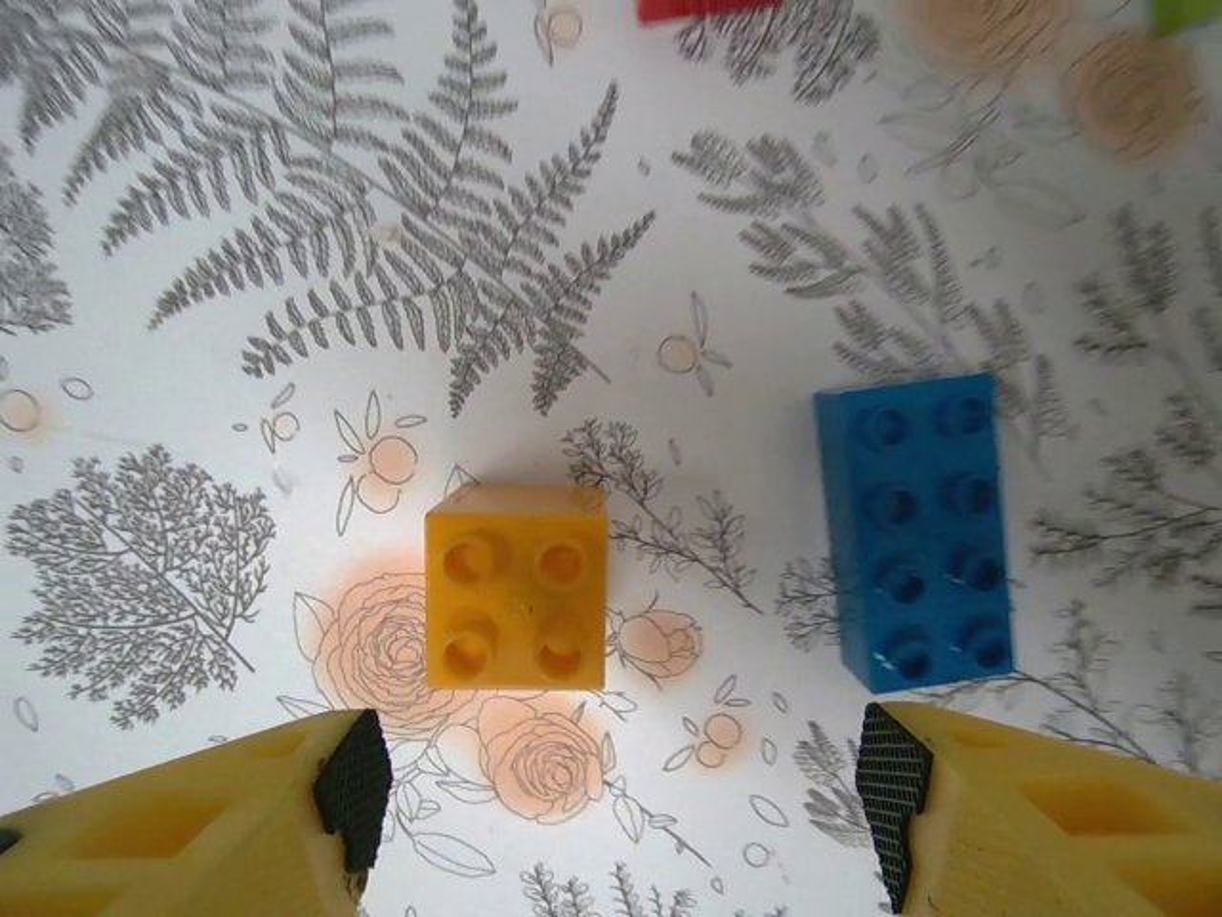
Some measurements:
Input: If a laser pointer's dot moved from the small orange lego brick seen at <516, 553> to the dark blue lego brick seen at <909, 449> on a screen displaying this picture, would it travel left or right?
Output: right
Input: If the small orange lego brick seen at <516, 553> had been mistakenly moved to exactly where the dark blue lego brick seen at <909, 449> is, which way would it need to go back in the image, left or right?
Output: left
